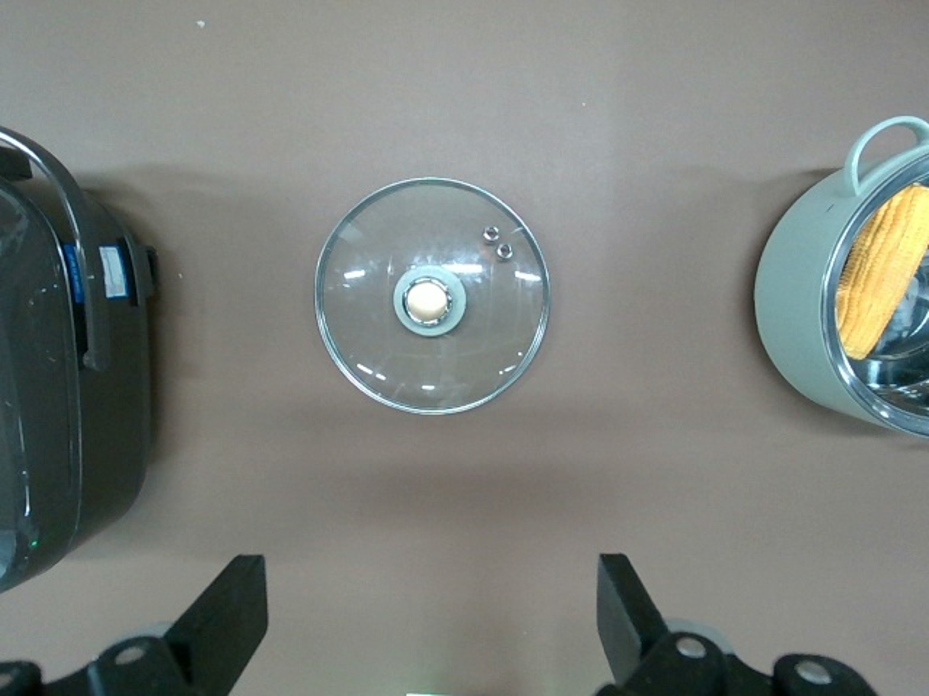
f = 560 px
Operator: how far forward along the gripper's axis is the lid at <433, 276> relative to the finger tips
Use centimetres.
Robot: 40.2 centimetres
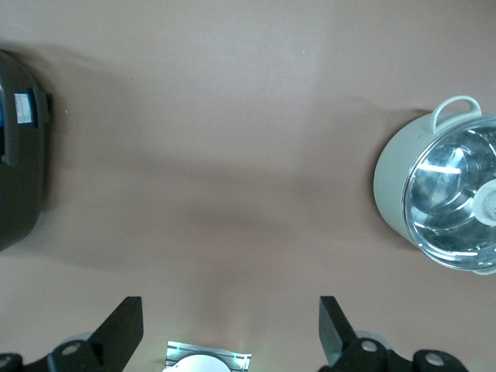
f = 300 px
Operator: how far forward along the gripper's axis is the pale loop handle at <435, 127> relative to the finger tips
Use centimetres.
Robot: 29.0 centimetres
